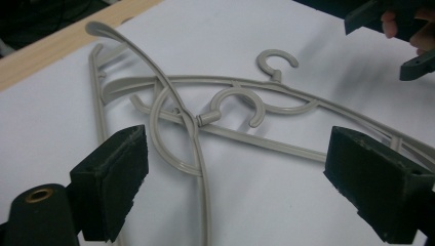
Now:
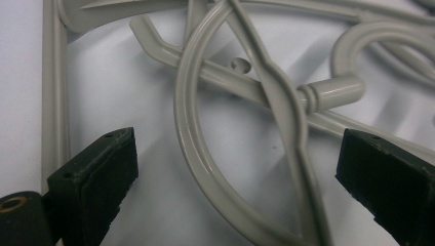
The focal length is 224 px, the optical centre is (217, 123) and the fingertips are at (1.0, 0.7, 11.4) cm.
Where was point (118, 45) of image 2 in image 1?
[124, 106]
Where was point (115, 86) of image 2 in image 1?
[124, 124]
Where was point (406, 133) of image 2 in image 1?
[252, 132]
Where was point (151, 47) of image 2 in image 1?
[138, 106]
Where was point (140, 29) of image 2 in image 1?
[133, 99]
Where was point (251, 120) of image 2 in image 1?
[182, 132]
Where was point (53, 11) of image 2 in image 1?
[98, 96]
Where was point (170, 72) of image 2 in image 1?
[147, 116]
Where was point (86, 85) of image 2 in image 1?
[112, 125]
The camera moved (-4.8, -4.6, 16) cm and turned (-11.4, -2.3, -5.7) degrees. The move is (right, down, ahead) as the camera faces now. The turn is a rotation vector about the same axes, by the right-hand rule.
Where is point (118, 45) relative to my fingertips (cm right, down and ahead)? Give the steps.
Same point in image 1: (124, 106)
Lens distortion: small
With the camera's turn undone = (124, 106) rotated by (11.4, 2.3, 5.7) degrees = (135, 51)
Disparity in x = 135 - 118 = 17 px
Pixels from centre = 135 - 217 = -82 px
Depth = (focal length · move right - pixels from centre · move ahead) / disparity = (224 · (-4.8) - (-82) · 16) / 17 = (-1075.2 - (-1312)) / 17 = 236.8 / 17 = 13.9 cm
Right of the camera = (x - centre x) · depth / focal length = (118 - 217) · 13.9 / 224 = -6.1 cm
Down from the camera = (y - centre y) · depth / focal length = (45 - 123) · 13.9 / 224 = -4.8 cm
Offset = (right, down, depth) - fingertips = (-6.1, -4.8, 13.9) - (1.0, 0.7, 11.4) = (-7.1, -5.5, 2.5) cm
Between the fingers? no
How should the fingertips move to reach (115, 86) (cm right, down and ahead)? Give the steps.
Same point in image 1: (124, 124)
Lens distortion: small
With the camera's turn undone = (124, 124) rotated by (11.4, 2.3, 5.7) degrees = (135, 70)
Disparity in x = 135 - 115 = 20 px
Pixels from centre = 135 - 217 = -82 px
Depth = (focal length · move right - pixels from centre · move ahead) / disparity = (224 · (-4.8) - (-82) · 16) / 20 = (-1075.2 - (-1312)) / 20 = 236.8 / 20 = 11.8 cm
Right of the camera = (x - centre x) · depth / focal length = (115 - 217) · 11.8 / 224 = -5.4 cm
Down from the camera = (y - centre y) · depth / focal length = (86 - 123) · 11.8 / 224 = -1.9 cm
Offset = (right, down, depth) - fingertips = (-5.4, -1.9, 11.8) - (1.0, 0.7, 11.4) = (-6.4, -2.6, 0.4) cm
Between the fingers? no
